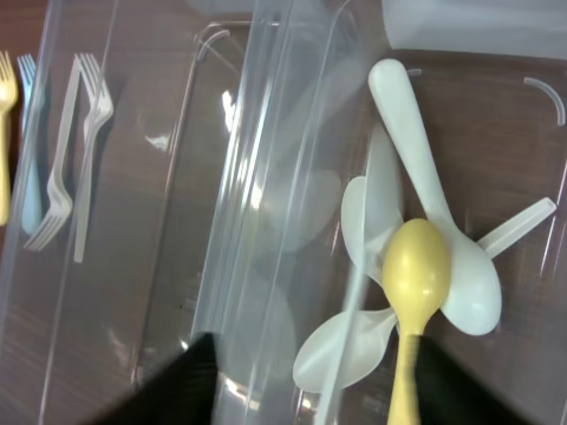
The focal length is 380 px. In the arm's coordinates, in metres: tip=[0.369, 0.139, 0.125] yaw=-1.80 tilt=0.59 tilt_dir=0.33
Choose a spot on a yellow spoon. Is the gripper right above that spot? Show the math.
Yellow spoon: at (417, 257)
Going straight down, the gripper lands at: (383, 294)
Offset right in the picture ≈ 0.017 m
Offset up in the picture ≈ 0.018 m
Picture right, in the arm's axes = (cos(yaw), sin(yaw)) = (cos(-1.80), sin(-1.80)) = (-0.227, -0.974)
Picture up, in the arm's axes = (-sin(yaw), cos(yaw)) = (0.974, -0.227)
Move = offset right * picture right + offset up * picture up = 0.017 * (-0.227, -0.974) + 0.018 * (0.974, -0.227) = (0.014, -0.021) m
New position = tip + move = (0.369, 0.139) + (0.014, -0.021) = (0.383, 0.118) m
Distance to move = sqrt(0.014^2 + (-0.021)^2) = 0.025 m
Lined up (within 0.02 m)? 0.025 >= 0.02, so no
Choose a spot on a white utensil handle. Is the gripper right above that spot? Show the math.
White utensil handle: at (391, 87)
Going straight down, the gripper lands at: (383, 294)
Offset right in the picture ≈ 0.002 m
Offset up in the picture ≈ 0.112 m
Picture right, in the arm's axes = (cos(yaw), sin(yaw)) = (cos(-1.80), sin(-1.80)) = (-0.227, -0.974)
Picture up, in the arm's axes = (-sin(yaw), cos(yaw)) = (0.974, -0.227)
Move = offset right * picture right + offset up * picture up = 0.002 * (-0.227, -0.974) + 0.112 * (0.974, -0.227) = (0.109, -0.027) m
New position = tip + move = (0.369, 0.139) + (0.109, -0.027) = (0.478, 0.112) m
Distance to move = sqrt(0.109^2 + (-0.027)^2) = 0.112 m
Lined up (within 0.02 m)? 0.112 >= 0.02, so no
